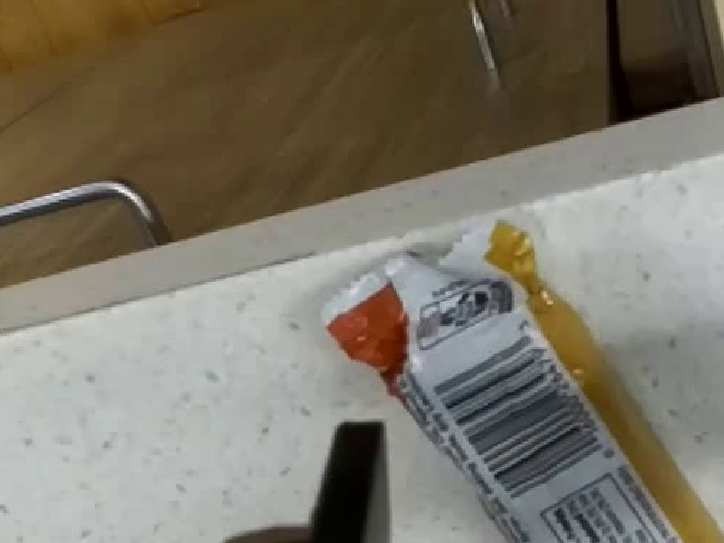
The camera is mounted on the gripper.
point 402,504 distance to camera (cm): 26.5
viewer distance to point 613,419 (cm): 21.8
closer one (point 451,514, point 111,5): point 451,514
